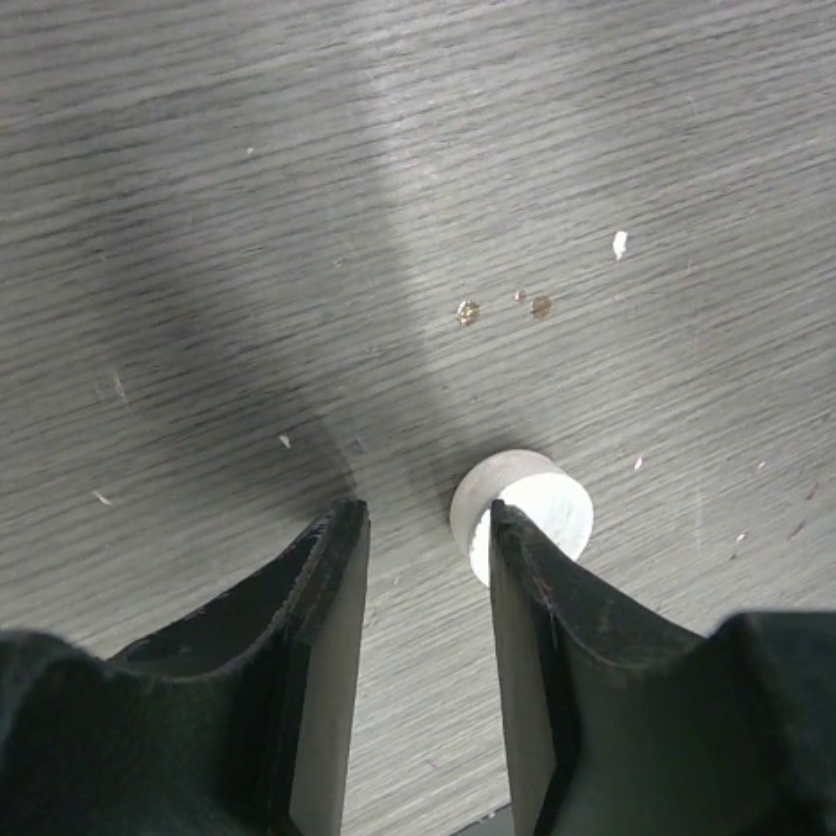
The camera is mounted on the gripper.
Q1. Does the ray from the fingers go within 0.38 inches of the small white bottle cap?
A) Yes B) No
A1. B

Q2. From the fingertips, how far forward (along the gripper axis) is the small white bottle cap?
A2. 0.4 inches.

